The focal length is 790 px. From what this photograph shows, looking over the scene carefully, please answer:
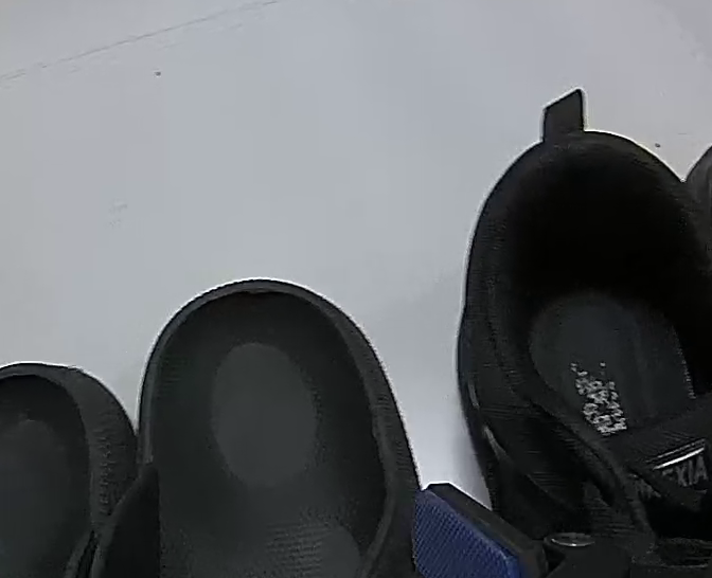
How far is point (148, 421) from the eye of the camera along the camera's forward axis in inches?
10.81

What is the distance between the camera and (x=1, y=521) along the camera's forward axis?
271 mm

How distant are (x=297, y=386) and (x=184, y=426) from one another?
4.4 cm

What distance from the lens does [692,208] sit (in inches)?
9.37

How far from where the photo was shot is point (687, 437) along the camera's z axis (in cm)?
21.1

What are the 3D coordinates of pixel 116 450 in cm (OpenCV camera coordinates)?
(-8.5, 5.9, 27.1)

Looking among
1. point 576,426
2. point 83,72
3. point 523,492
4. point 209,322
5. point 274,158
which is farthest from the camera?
point 83,72

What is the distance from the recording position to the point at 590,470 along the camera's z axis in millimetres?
183

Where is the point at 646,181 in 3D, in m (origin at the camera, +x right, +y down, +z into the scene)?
(0.093, -0.034, 0.238)

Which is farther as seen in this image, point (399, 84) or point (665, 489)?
point (399, 84)

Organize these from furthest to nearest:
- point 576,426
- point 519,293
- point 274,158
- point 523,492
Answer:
point 274,158
point 519,293
point 523,492
point 576,426

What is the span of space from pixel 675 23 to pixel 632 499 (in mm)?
324

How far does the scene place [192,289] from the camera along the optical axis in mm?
349

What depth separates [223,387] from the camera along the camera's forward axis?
29.2 centimetres

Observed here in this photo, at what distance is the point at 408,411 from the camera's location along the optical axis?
0.311 m

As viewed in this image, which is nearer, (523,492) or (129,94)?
(523,492)

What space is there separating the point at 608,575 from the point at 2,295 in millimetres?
341

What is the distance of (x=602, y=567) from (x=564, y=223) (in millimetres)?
175

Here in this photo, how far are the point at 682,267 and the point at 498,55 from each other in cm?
19.8

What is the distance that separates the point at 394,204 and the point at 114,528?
0.199m

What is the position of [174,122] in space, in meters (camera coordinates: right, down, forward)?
(-0.094, -0.089, 0.403)

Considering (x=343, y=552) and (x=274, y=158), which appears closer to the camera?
(x=343, y=552)

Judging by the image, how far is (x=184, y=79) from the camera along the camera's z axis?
0.419 metres
